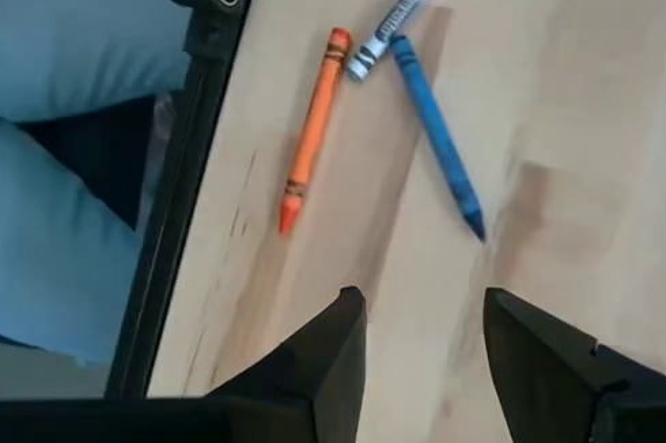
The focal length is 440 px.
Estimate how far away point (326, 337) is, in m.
0.076
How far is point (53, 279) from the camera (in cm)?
49.1
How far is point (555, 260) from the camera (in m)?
0.177
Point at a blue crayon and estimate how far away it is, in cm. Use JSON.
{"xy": [401, 46], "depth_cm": 18.4}
